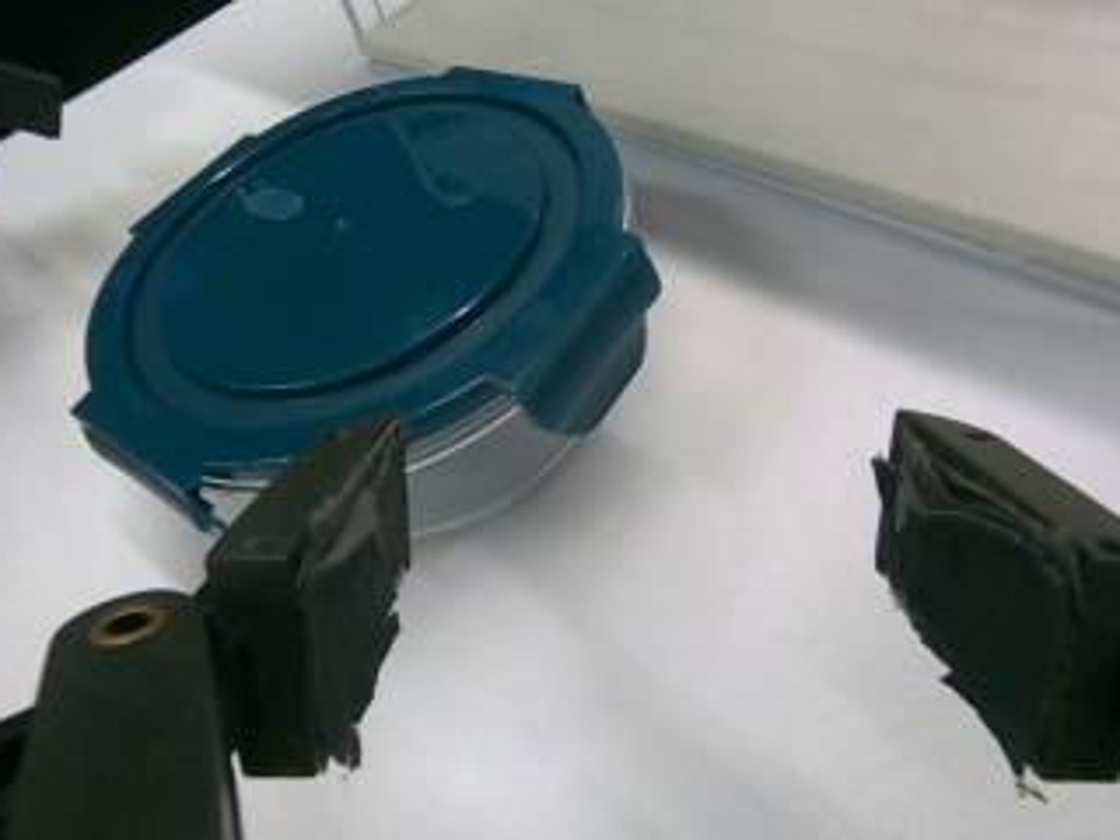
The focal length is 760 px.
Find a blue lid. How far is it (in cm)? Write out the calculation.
Pixel: (393, 264)
Edge pixels: (90, 353), (621, 226)
Span in pixels = sqrt((621 - 90)**2 + (353 - 226)**2) = 546 px
Real span ~ 14.0 cm
Depth = focal length * real span / span in pixels = 760 * 14.0 / 546 = 19.5 cm
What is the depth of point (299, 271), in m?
0.193
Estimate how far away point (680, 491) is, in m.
0.211
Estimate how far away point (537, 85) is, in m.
0.221
